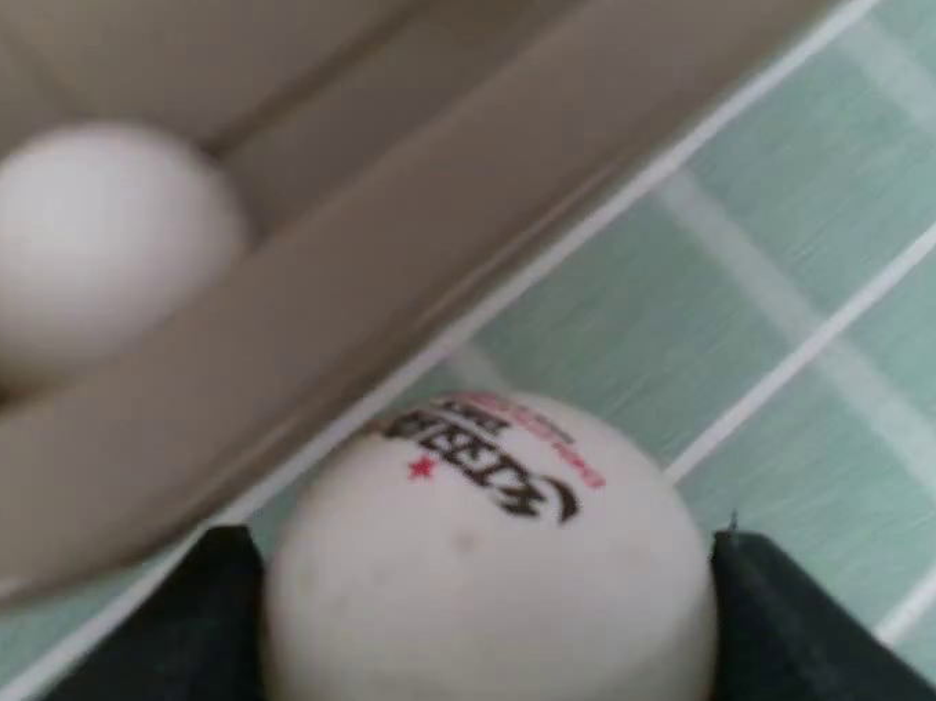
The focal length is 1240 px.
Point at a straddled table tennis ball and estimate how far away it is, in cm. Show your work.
Location: (490, 596)
Opposite edges: (267, 594), (713, 594)
Size in the image = 713 − 267 = 446 px
True size ≈ 3.7 cm
Distance from the camera = focal length × true size / size in the image = 1240 × 3.7 / 446 = 10.3 cm
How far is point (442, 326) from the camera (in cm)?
10.1
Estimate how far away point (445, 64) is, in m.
0.206
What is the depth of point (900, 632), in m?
0.188
